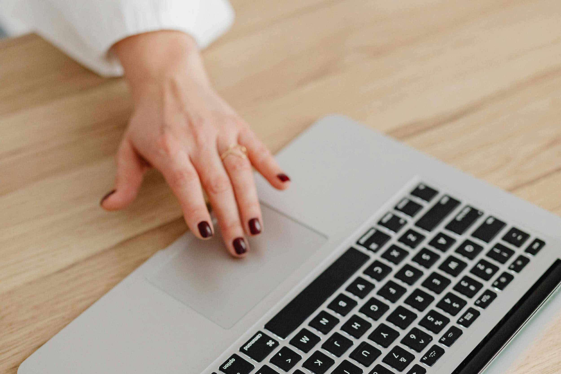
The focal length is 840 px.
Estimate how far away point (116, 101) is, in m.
0.730
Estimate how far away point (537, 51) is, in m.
0.742
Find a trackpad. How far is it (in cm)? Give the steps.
Location: (234, 276)
Endpoints: (170, 294), (321, 235)
Apparent span = √((321 − 170)² + (294 − 235)²) = 162 px
Real span ≈ 11.4 cm
Distance from the camera = focal length × real span / apparent span = 840 × 11.4 / 162 = 59.1 cm
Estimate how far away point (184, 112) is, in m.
0.679
